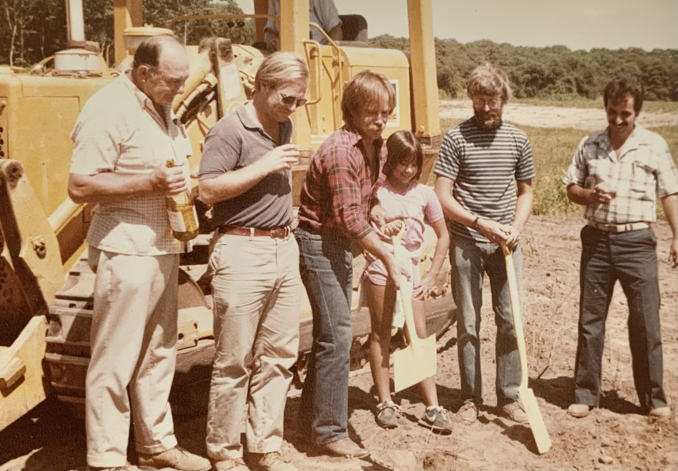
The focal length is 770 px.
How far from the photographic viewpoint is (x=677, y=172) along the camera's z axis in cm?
431

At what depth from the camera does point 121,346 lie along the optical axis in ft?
10.7

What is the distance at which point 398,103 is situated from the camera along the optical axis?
5.71 m

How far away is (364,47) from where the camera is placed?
5.69 m

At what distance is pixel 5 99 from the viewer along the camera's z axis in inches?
159

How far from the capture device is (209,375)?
400cm

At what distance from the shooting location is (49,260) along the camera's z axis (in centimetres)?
377

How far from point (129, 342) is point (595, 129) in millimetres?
31101

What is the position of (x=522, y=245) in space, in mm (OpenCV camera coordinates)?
(2070, 115, 8742)

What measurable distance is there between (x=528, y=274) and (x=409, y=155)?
13.7ft

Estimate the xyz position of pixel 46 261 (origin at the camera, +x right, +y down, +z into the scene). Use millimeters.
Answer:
(-1417, 126, 3754)

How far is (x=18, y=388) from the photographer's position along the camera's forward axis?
3535 millimetres

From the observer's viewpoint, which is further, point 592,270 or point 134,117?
point 592,270

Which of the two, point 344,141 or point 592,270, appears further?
point 592,270

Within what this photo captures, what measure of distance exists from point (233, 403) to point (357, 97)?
147cm

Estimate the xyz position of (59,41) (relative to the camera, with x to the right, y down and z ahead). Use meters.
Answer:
(-10.95, -7.60, 30.36)

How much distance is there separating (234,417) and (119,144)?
128 cm

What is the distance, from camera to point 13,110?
4.04m

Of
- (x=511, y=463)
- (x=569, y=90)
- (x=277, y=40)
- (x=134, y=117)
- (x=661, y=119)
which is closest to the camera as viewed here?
(x=134, y=117)

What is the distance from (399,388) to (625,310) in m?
3.49

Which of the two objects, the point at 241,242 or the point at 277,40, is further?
the point at 277,40

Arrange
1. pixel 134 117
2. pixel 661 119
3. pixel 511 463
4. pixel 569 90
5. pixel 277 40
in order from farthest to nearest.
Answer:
pixel 569 90
pixel 661 119
pixel 277 40
pixel 511 463
pixel 134 117

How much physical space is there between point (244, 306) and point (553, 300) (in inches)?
167
